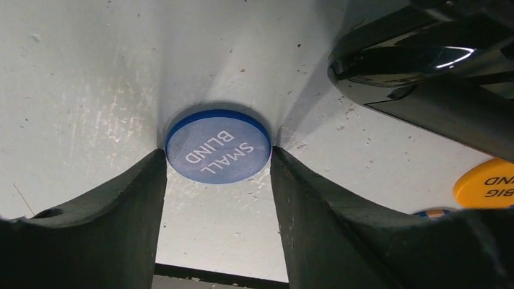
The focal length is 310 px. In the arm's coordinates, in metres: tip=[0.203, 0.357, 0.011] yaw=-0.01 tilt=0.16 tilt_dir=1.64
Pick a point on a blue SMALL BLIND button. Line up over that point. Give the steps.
Blue SMALL BLIND button: at (217, 142)
Going straight down, the gripper lands at: (218, 152)
Error right in the picture ≈ 0.000 m
Error up in the picture ≈ 0.012 m
Picture right, in the arm's axes = (cos(yaw), sin(yaw)) = (cos(-0.01), sin(-0.01)) = (1.000, -0.010)
Picture up, in the arm's axes = (-sin(yaw), cos(yaw)) = (0.010, 1.000)
Move = error right × picture right + error up × picture up = 0.000 × (1.000, -0.010) + 0.012 × (0.010, 1.000) = (0.000, 0.012) m
Goal = tip + move = (0.203, 0.357) + (0.000, 0.012) = (0.203, 0.369) m
Length of the move = √(0.000² + 0.012²) = 0.012 m
Lined up before the move (within 0.02 m)? 0.012 < 0.02, so yes
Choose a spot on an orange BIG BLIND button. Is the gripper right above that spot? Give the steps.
Orange BIG BLIND button: at (487, 188)
Going straight down, the gripper lands at: (218, 152)
Error right in the picture ≈ 0.148 m
Error up in the picture ≈ -0.029 m
Picture right, in the arm's axes = (cos(yaw), sin(yaw)) = (cos(-0.01), sin(-0.01)) = (1.000, -0.010)
Picture up, in the arm's axes = (-sin(yaw), cos(yaw)) = (0.010, 1.000)
Move = error right × picture right + error up × picture up = 0.148 × (1.000, -0.010) + (-0.029) × (0.010, 1.000) = (0.148, -0.030) m
Goal = tip + move = (0.203, 0.357) + (0.148, -0.030) = (0.351, 0.327) m
Length of the move = √(0.148² + (-0.030)²) = 0.151 m
Lined up (within 0.02 m)? 0.151 ≥ 0.02, so no
